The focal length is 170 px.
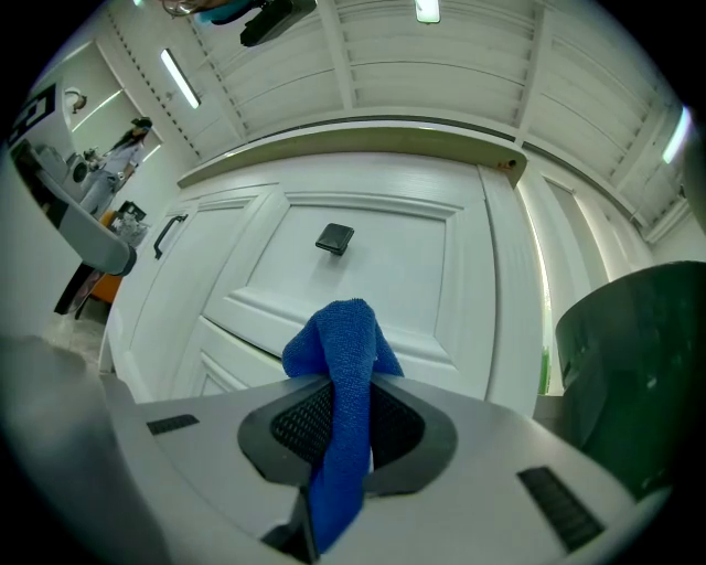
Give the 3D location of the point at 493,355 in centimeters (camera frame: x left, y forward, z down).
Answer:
(-10.9, 10.0, 5.2)

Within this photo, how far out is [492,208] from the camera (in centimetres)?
15.1

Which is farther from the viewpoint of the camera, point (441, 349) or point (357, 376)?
point (441, 349)

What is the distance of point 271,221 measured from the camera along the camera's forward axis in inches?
7.74

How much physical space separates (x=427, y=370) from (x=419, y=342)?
0.02 metres

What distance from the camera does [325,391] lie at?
83 millimetres

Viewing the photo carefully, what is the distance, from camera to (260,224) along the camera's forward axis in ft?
0.65

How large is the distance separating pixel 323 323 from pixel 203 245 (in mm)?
278

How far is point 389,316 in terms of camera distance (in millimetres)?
132

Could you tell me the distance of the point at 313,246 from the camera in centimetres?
17.4

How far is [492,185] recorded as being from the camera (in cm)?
16.5

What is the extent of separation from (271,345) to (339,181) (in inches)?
8.36

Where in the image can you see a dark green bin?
[634,376]

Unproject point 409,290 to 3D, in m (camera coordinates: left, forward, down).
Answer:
(-0.049, 0.138, 0.002)

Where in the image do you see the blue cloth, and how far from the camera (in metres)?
[343, 409], 0.079 metres

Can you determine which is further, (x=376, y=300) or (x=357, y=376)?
(x=376, y=300)

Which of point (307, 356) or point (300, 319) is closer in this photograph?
point (307, 356)

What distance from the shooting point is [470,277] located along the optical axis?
0.13 metres

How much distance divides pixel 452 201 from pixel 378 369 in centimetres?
19.0
